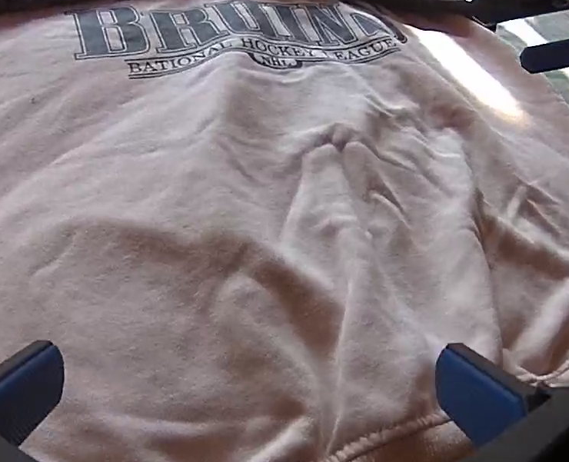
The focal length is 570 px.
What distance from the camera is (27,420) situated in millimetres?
111

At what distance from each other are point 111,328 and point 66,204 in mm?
63

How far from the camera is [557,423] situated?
7.7 cm

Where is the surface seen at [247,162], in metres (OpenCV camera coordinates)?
(-0.017, -0.031, 0.260)

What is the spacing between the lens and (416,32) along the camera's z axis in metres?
0.402

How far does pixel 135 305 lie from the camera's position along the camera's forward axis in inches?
8.01

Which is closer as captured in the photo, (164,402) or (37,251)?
(164,402)

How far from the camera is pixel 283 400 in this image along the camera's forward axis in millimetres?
190

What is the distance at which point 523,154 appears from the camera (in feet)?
1.089

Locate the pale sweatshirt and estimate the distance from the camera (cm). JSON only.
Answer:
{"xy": [241, 201], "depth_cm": 24.1}

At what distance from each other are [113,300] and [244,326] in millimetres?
49

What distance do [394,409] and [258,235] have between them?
8.7 centimetres

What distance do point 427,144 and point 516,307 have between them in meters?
0.104

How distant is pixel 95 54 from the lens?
0.992 feet

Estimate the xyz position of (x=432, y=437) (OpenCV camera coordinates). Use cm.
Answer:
(5.2, 7.2, 18.7)

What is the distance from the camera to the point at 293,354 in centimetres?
20.0

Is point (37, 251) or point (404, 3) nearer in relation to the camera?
point (37, 251)

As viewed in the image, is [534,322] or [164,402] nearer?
[164,402]
